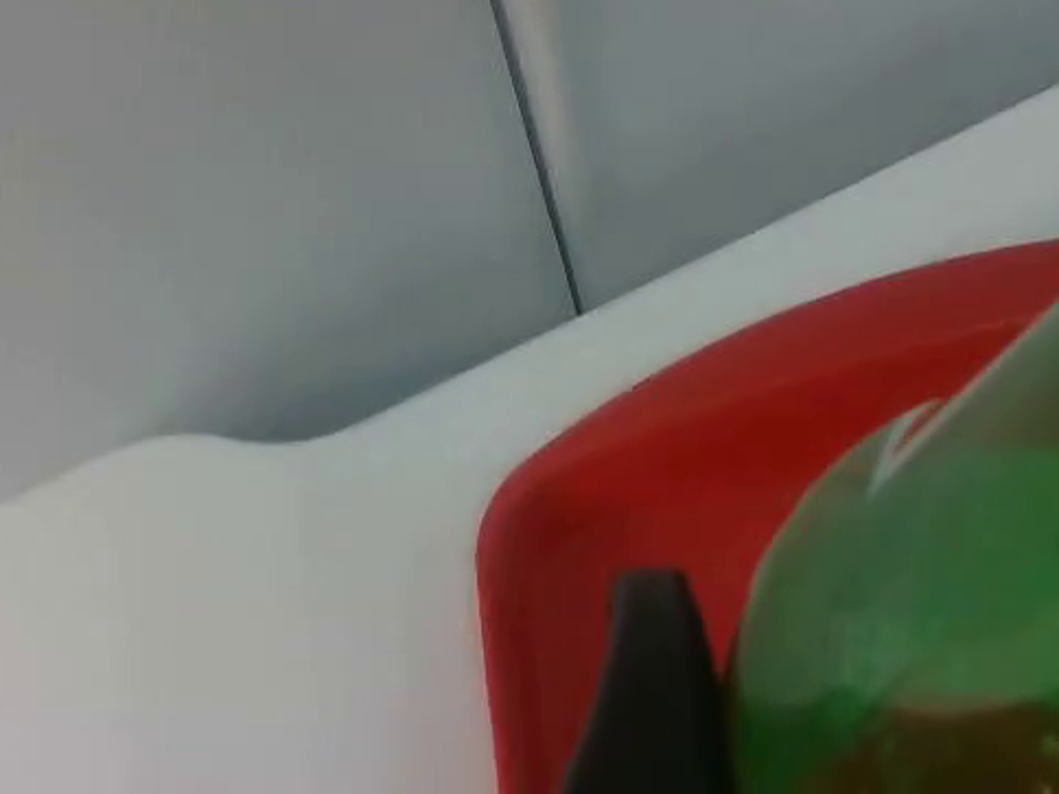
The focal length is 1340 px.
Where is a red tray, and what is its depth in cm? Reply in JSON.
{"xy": [690, 466], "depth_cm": 32.0}
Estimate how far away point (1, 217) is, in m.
0.308
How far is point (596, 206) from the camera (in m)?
0.389
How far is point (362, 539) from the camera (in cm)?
34.2
